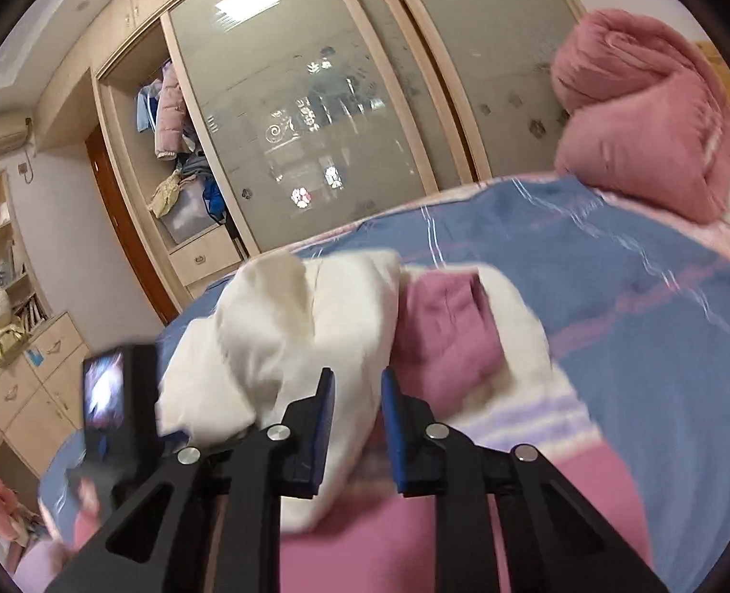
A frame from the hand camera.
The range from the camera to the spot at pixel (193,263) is 1.34 m.
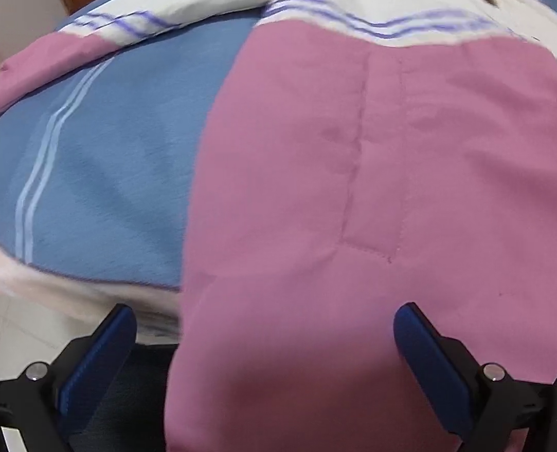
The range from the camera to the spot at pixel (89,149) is 0.20 m.
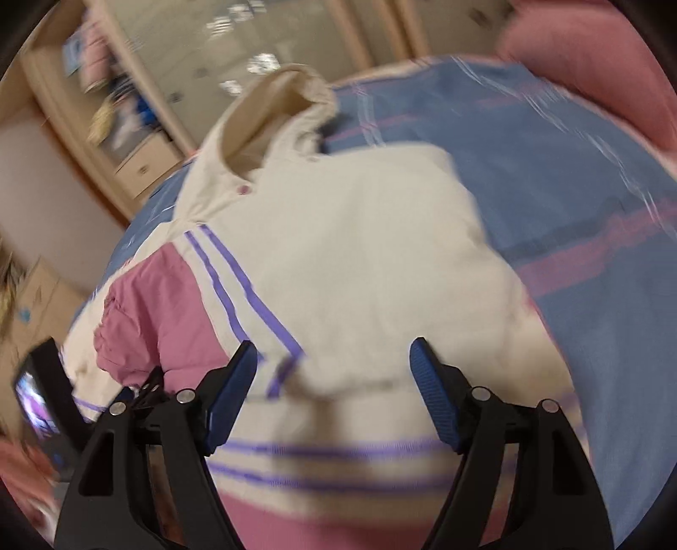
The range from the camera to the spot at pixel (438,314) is 0.12 m.
